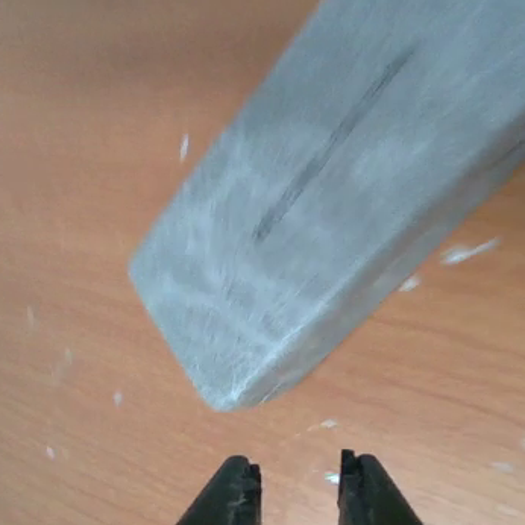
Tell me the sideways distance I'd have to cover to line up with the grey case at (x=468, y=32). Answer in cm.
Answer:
It comes to 3.8 cm right.
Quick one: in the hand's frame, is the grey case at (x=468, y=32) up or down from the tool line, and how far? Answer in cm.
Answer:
Move 6.0 cm up.
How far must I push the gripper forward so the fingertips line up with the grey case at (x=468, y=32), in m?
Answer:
0.081 m from the fingertips.
